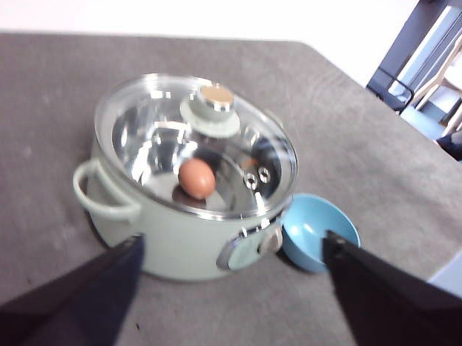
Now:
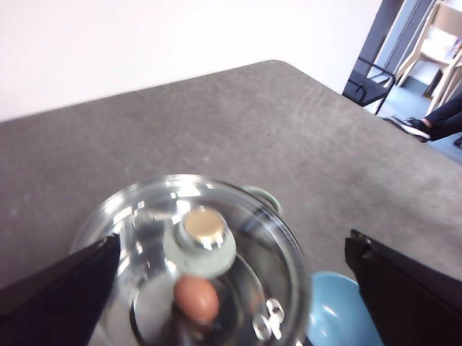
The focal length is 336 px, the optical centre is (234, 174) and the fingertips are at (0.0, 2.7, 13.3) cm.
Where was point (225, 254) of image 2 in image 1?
[229, 126]
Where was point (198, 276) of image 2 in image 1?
[204, 139]
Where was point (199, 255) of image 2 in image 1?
[208, 120]
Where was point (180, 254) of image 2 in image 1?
[193, 118]
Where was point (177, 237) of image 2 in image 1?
[193, 105]
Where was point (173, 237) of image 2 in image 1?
[189, 106]
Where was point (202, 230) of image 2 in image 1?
[215, 98]
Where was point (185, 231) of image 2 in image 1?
[201, 95]
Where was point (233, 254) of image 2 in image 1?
[236, 128]
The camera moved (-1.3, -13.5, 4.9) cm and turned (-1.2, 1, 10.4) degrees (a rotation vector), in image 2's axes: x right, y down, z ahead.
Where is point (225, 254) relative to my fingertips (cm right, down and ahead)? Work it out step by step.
In image 1: (229, 126)
Lens distortion: small
Corrected for the turn = (229, 126) rotated by (1.2, -1, -10.4) degrees = (214, 121)
Parallax in y = 121 - 254 = -133 px
Pixels from centre = 121 - 174 = -53 px
Depth = (focal length * move down - pixels from centre * move ahead) / parallax = (336 * (-13.5) - (-53) * 4.9) / (-133) = (-4536 - (-259.7)) / (-133) = -4276.3 / (-133) = 32.2 cm
Right of the camera = (x - centre x) * depth / focal length = (225 - 234) * 32.2 / 336 = -0.9 cm
Down from the camera = (y - centre y) * depth / focal length = (254 - 174) * 32.2 / 336 = 7.7 cm
From the fingertips = (right, down, depth) - fingertips = (-0.9, 7.7, 32.2) - (0.0, 2.7, 13.3) = (-0.9, 5.0, 18.9) cm
Between the fingers? no
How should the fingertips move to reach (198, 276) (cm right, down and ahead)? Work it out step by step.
In image 1: (204, 139)
Lens distortion: small
Corrected for the turn = (204, 139) rotated by (1.2, -1, -10.4) degrees = (192, 138)
Parallax in y = 138 - 276 = -138 px
Pixels from centre = 138 - 174 = -36 px
Depth = (focal length * move down - pixels from centre * move ahead) / parallax = (336 * (-13.5) - (-36) * 4.9) / (-138) = (-4536 - (-176.4)) / (-138) = -4359.6 / (-138) = 31.6 cm
Right of the camera = (x - centre x) * depth / focal length = (198 - 234) * 31.6 / 336 = -3.4 cm
Down from the camera = (y - centre y) * depth / focal length = (276 - 174) * 31.6 / 336 = 9.6 cm
From the fingertips = (right, down, depth) - fingertips = (-3.4, 9.6, 31.6) - (0.0, 2.7, 13.3) = (-3.4, 6.9, 18.3) cm
Between the fingers? no
